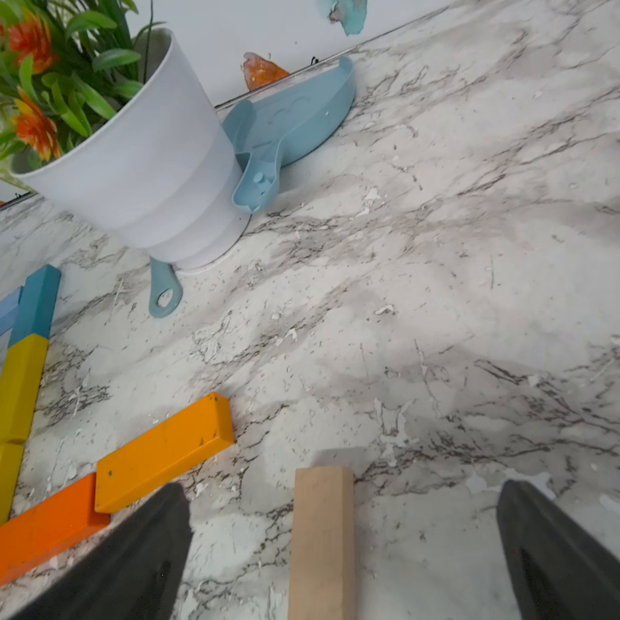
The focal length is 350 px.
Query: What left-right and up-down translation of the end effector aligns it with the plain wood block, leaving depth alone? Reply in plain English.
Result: 0.007 m left and 0.062 m down.
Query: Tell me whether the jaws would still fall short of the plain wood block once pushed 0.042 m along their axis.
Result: no
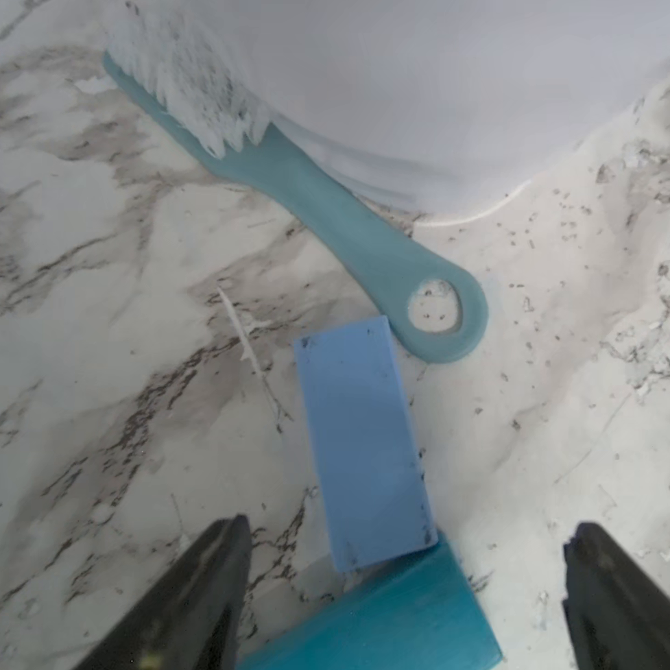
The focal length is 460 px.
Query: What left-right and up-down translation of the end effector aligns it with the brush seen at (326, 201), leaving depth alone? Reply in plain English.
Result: 0.024 m left and 0.040 m up.
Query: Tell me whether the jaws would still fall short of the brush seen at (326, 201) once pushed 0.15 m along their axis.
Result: no
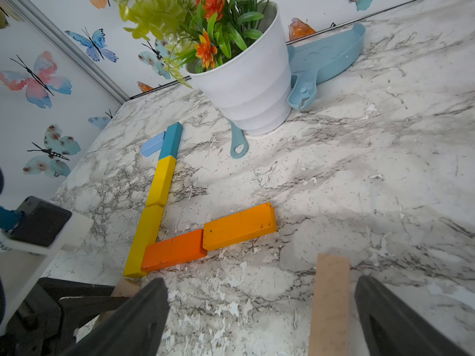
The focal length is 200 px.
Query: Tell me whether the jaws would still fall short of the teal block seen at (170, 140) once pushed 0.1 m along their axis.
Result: yes
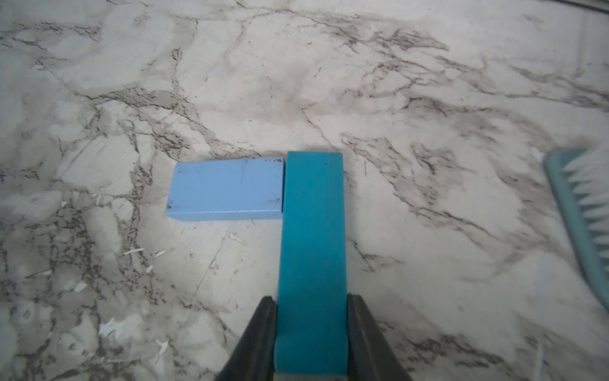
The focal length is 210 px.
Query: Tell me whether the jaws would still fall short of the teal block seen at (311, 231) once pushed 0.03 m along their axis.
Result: no
